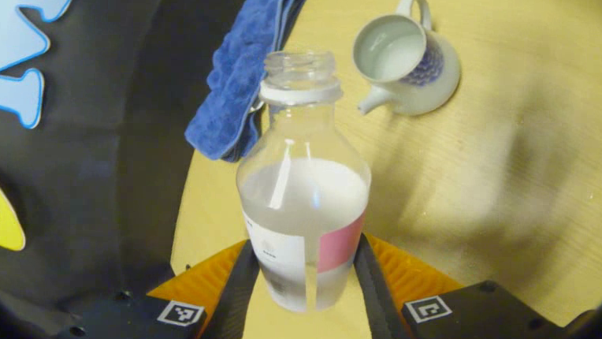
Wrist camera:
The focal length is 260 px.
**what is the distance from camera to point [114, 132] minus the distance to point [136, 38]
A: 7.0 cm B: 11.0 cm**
A

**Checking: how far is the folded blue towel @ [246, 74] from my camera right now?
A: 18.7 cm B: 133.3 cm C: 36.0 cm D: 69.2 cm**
C

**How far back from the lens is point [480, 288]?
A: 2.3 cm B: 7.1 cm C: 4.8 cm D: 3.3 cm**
B

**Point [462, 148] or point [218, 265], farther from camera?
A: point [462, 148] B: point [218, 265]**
A

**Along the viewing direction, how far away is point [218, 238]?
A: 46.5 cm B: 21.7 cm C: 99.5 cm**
A

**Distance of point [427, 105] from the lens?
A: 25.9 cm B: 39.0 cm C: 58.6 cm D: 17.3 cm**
D

